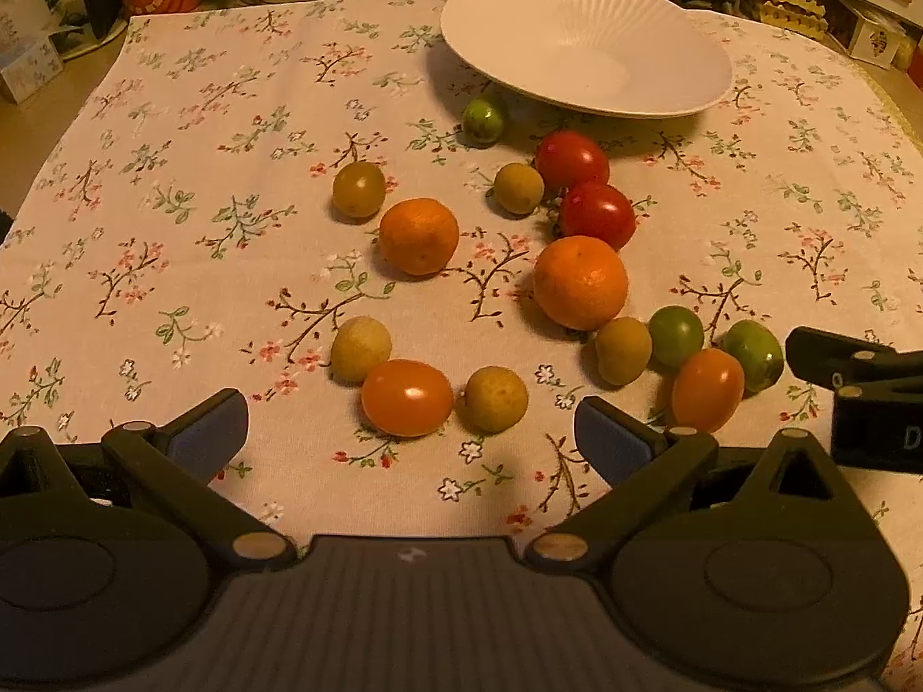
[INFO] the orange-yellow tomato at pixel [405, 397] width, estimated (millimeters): 36
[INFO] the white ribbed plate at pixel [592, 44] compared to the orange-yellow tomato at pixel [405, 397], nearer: orange-yellow tomato
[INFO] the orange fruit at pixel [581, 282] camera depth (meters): 0.204
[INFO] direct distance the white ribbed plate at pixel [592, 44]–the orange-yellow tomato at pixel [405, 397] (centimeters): 31.5
